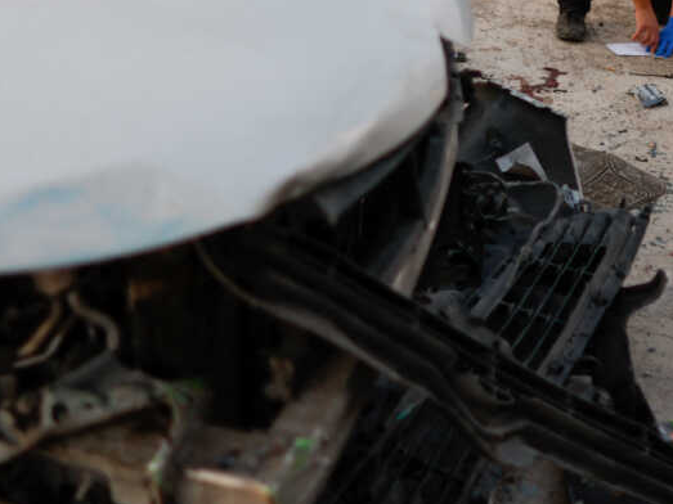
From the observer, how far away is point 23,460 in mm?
1680

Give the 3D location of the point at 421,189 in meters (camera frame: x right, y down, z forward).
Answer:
(0.16, -0.12, 2.03)

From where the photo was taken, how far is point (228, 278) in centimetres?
163

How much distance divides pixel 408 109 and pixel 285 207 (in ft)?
0.90

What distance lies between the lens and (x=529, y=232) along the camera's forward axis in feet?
9.12

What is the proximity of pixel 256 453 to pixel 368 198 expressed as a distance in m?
0.70

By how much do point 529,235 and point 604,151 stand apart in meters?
1.50

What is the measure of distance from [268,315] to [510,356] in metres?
0.52

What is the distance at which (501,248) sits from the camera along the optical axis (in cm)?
274

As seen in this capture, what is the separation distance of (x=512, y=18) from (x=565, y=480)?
325 centimetres

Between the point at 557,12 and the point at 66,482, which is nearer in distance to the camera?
the point at 66,482

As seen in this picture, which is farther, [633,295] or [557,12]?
[557,12]

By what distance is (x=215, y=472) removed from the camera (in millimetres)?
1552

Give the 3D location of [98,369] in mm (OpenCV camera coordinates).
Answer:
(-348, 172, 1608)

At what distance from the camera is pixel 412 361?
1.77 metres

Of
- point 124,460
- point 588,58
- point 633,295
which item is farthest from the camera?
point 588,58

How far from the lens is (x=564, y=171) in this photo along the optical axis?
312 cm

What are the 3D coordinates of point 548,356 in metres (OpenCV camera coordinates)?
(0.48, 0.24, 2.49)

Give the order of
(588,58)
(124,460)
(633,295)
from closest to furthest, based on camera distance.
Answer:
(124,460) → (633,295) → (588,58)

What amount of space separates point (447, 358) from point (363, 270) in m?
0.22

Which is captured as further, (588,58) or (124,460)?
(588,58)

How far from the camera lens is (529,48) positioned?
16.6ft

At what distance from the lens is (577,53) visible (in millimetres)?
5037
